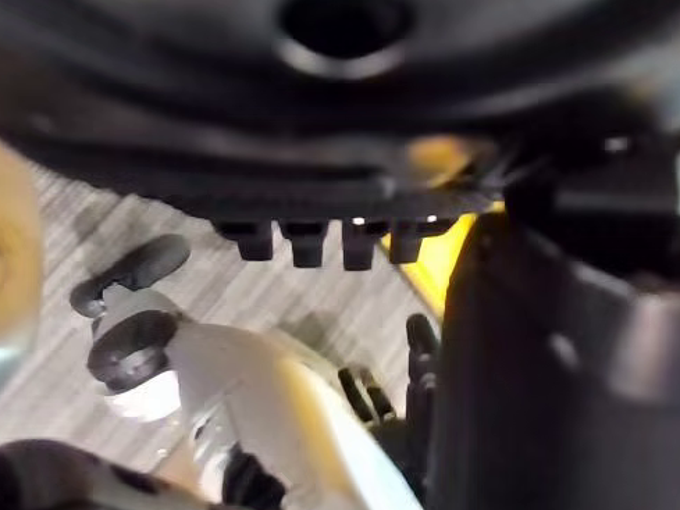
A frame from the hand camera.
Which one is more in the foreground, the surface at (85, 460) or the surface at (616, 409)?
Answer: the surface at (616, 409)
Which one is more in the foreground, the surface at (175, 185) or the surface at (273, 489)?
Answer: the surface at (175, 185)
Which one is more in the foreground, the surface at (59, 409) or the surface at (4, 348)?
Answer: the surface at (4, 348)
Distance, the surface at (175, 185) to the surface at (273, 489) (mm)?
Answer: roughly 220 millimeters
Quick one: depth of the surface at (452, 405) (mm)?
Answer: roughly 57 millimeters
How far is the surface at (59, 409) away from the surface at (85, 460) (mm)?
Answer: roughly 821 millimeters
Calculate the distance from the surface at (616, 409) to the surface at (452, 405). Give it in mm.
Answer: roughly 21 millimeters
